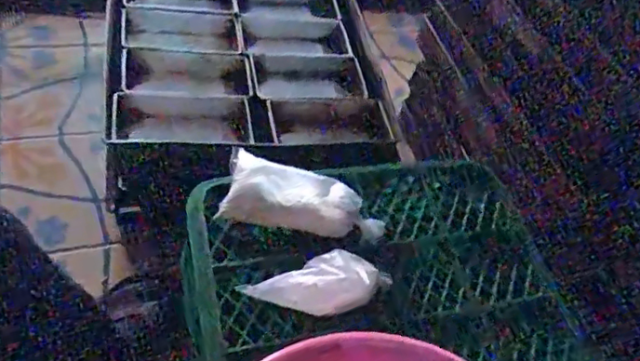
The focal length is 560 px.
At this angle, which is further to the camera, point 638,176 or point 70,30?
point 70,30

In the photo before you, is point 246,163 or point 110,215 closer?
point 246,163

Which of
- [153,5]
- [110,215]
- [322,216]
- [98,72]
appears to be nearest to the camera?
[322,216]

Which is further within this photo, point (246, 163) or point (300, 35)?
point (300, 35)

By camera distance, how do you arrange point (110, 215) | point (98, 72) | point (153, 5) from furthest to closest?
point (98, 72), point (153, 5), point (110, 215)

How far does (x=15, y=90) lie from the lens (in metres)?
1.119

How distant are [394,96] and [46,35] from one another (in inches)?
30.67

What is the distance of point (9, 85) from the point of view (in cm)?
112.3

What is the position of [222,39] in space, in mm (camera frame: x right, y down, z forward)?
(-184, -267, 1070)

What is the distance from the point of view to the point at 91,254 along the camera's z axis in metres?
0.934

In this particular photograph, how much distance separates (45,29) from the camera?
3.915 feet

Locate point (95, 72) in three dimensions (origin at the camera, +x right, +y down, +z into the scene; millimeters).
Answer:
(-456, -220, 1145)

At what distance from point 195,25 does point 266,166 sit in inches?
21.80

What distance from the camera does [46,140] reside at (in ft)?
3.434

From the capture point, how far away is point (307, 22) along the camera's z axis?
1087 millimetres

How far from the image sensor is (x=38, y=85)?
44.30 inches

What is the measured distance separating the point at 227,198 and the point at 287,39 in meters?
0.552

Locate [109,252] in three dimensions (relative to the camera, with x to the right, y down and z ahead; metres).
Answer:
(-0.351, 0.120, 0.941)

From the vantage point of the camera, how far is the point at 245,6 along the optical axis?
44.31 inches

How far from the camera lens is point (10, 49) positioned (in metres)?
1.164

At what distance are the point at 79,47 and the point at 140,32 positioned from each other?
0.900 ft

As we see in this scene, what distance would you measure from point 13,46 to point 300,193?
0.881 metres

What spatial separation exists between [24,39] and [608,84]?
43.27 inches
